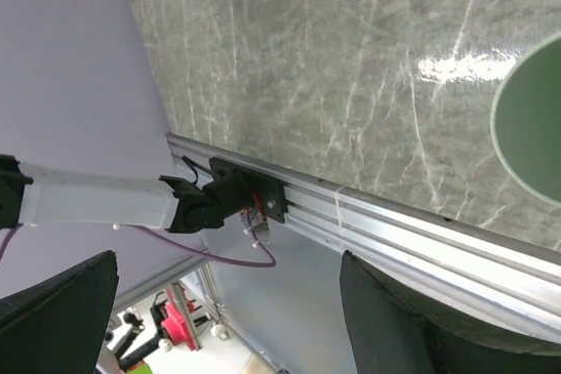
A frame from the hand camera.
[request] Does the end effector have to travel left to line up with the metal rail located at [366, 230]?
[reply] No
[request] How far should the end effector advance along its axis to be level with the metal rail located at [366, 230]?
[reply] The metal rail located at [366, 230] is 19.7 cm ahead.
